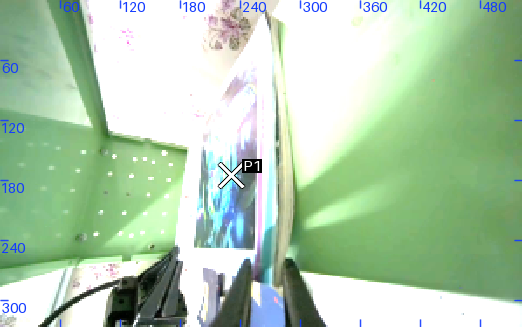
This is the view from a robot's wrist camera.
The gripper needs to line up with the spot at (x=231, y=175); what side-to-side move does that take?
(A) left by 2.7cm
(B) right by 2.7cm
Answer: A
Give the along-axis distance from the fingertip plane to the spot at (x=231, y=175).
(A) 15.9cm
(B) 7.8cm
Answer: B
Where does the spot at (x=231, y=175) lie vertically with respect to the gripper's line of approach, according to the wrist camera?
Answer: Up by 0.5cm.
